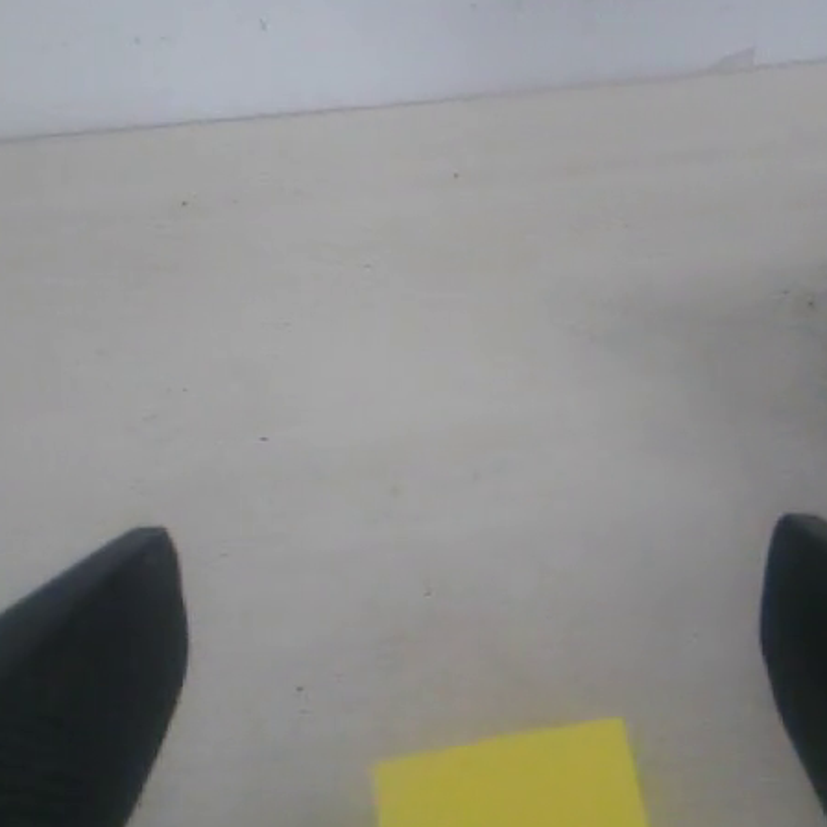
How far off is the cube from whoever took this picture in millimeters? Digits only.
204
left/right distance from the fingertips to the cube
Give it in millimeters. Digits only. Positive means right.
13
